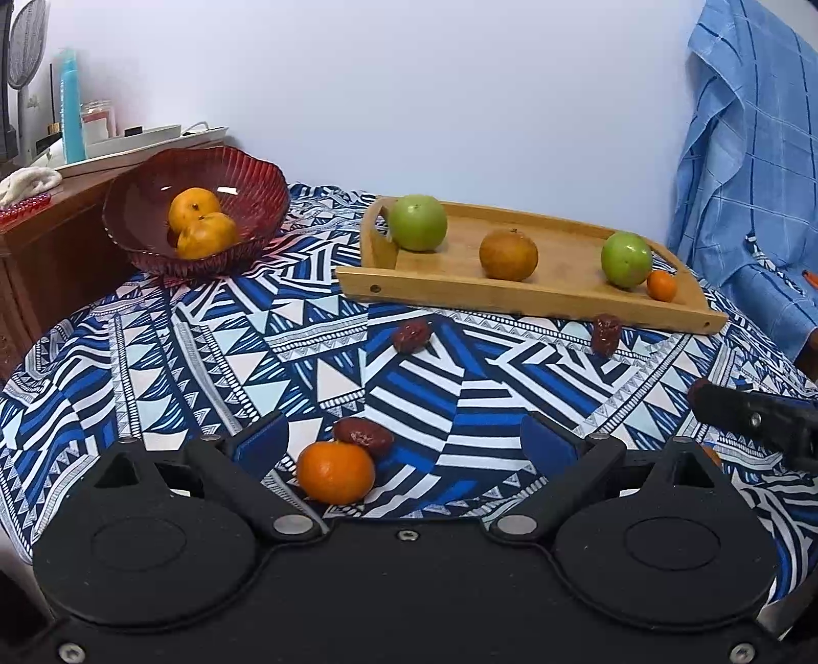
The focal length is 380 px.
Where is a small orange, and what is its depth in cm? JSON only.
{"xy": [662, 285], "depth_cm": 32.5}
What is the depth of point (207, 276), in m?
0.339
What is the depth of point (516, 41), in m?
0.535
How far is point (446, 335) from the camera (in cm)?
27.5
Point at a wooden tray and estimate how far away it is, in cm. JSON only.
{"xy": [532, 299], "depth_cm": 29.1}
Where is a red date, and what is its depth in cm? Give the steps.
Position in the image: (364, 434)
Endpoints: (336, 421), (390, 449)
Size in pixels = √((390 - 336)² + (449 - 421)²) = 61 px
Real size ≈ 3.1 cm
Depth = focal length · real size / size in pixels = 380 · 3.1 / 61 = 19.3 cm
